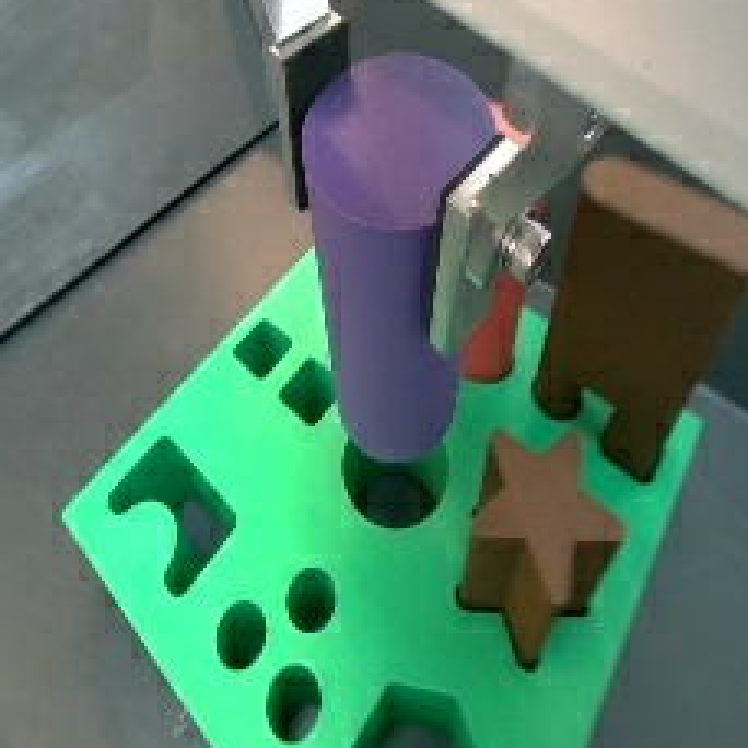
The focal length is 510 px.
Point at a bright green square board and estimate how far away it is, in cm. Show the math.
Pixel: (303, 605)
Edges: (125, 445), (628, 628)
Size in pixels = sqrt((628 - 125)^2 + (628 - 445)^2) = 535 px
True size ≈ 24.6 cm
Distance from the camera = focal length * true size / size in pixels = 510 * 24.6 / 535 = 23.5 cm
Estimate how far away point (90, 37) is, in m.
0.43
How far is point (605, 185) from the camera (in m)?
0.19
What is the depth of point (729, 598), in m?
0.26
